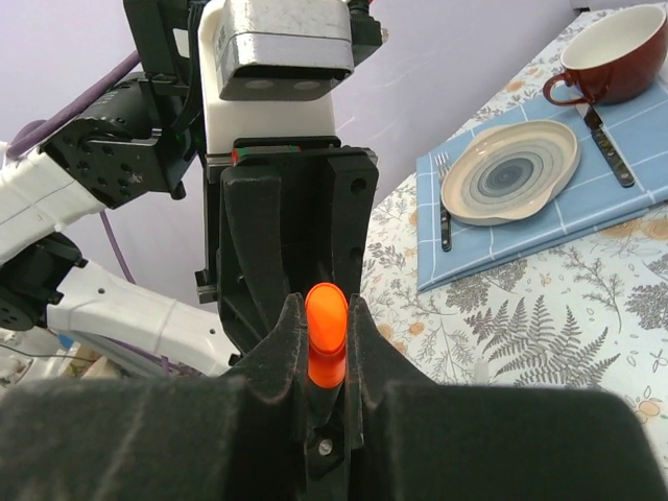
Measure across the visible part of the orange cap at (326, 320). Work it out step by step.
Real size ≈ 3.4 cm
Edges: (326, 283), (326, 387)
Size in the image = 387 - 283 = 104 px
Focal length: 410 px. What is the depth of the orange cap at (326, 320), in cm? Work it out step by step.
Depth = focal length × real size / size in the image = 410 × 3.4 / 104 = 13.4 cm
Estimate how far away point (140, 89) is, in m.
0.24
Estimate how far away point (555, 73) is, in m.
0.63
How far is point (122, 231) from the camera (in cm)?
67.4
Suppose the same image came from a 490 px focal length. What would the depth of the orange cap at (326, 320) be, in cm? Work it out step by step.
Depth = focal length × real size / size in the image = 490 × 3.4 / 104 = 16.0 cm
